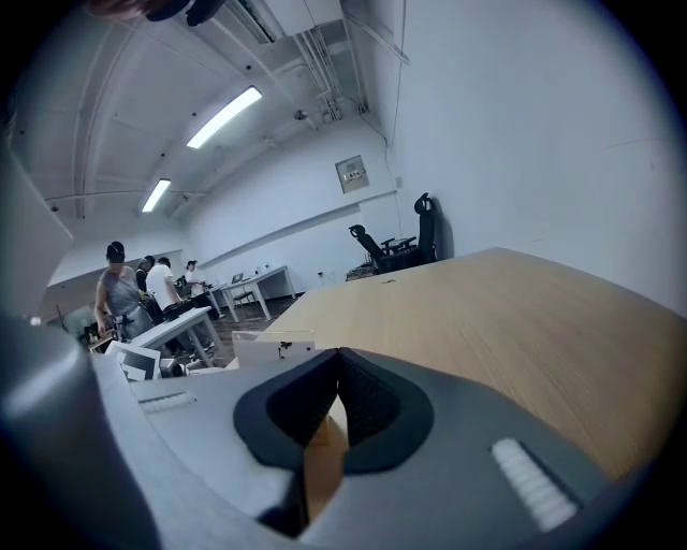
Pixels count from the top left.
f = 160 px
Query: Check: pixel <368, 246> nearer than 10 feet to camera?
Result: yep
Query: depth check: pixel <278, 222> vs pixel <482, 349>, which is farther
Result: pixel <278, 222>
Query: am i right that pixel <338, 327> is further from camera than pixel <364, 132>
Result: nope
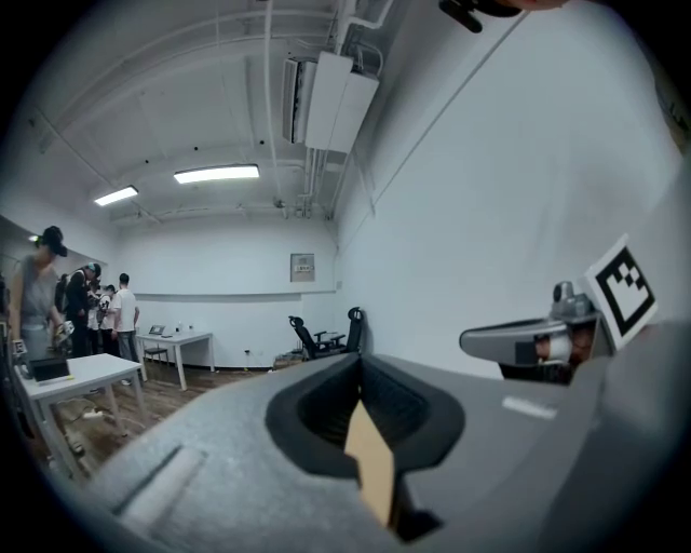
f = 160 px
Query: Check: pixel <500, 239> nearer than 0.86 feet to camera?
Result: nope
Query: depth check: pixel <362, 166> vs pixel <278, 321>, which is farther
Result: pixel <278, 321>
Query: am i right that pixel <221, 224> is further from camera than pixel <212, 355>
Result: yep
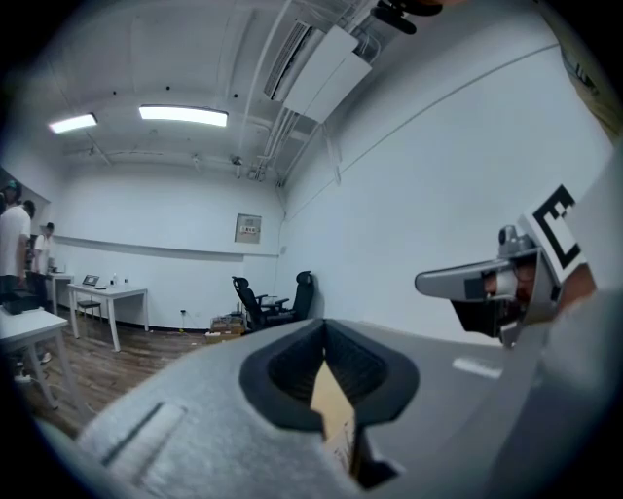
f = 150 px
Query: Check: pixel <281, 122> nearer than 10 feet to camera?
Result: yep
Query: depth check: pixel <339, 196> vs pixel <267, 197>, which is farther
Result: pixel <267, 197>
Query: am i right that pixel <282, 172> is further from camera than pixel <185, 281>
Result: yep
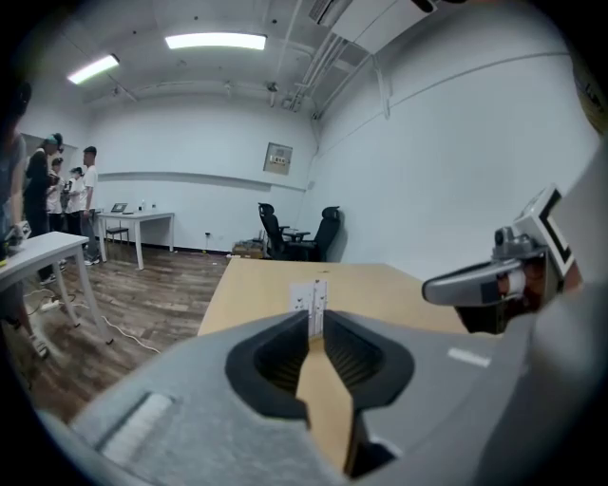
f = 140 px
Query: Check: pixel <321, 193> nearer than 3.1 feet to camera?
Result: nope
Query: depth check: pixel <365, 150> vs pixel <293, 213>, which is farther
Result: pixel <293, 213>
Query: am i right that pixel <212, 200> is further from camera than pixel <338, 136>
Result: yep
